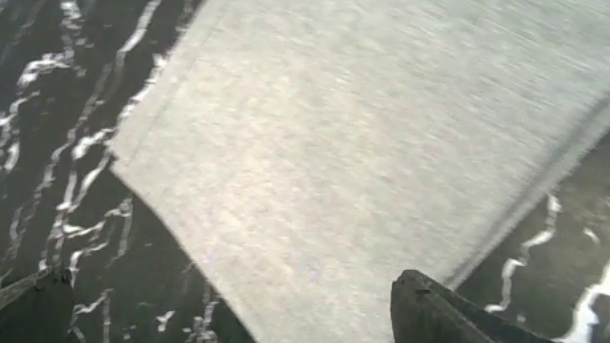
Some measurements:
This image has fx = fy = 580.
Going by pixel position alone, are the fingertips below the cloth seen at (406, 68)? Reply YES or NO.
YES.

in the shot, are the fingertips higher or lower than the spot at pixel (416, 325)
Higher.

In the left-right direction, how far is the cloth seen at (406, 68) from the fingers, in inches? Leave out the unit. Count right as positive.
3.7

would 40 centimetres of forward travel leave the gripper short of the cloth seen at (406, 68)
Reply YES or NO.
NO.

